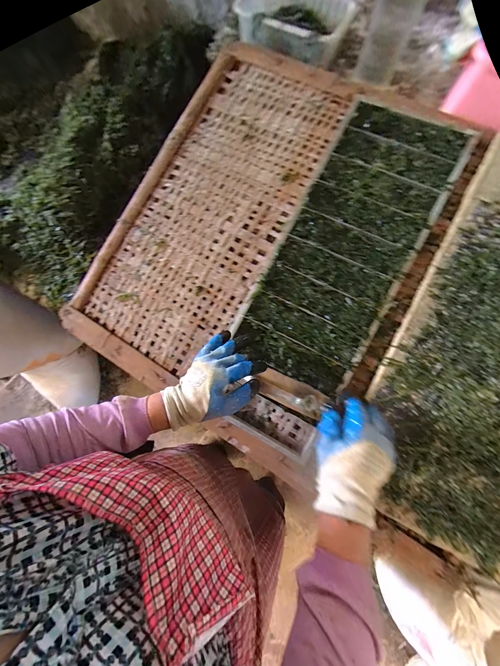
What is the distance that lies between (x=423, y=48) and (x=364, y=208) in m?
0.490

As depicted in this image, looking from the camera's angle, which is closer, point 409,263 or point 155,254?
point 409,263

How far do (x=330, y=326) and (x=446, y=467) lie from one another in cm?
31.1

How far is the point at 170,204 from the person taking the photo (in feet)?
1.912

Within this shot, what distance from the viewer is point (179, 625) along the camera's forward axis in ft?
0.624

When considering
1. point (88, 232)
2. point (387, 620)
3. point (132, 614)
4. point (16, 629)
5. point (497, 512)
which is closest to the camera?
point (16, 629)

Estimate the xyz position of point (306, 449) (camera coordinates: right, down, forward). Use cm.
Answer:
(10.8, 22.2, 47.7)

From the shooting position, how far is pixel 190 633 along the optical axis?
0.560ft

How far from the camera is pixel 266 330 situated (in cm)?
50.2

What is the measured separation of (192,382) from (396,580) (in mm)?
1296

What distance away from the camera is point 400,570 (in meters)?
1.024

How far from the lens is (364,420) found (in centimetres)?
33.3

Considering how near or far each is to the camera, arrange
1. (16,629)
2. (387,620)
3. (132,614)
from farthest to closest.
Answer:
(387,620)
(132,614)
(16,629)

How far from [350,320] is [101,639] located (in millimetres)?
486

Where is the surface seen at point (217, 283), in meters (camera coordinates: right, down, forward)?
(-0.072, -0.110, 0.548)

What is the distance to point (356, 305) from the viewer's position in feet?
1.546

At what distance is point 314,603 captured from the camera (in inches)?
10.16

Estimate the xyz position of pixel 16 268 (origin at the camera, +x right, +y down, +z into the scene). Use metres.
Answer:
(-0.668, -0.185, 0.711)

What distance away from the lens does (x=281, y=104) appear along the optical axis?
0.565 m

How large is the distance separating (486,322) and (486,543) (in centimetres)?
36.0

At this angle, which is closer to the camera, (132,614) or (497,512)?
(132,614)

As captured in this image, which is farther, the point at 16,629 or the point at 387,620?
the point at 387,620

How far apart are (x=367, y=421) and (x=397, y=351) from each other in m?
0.184
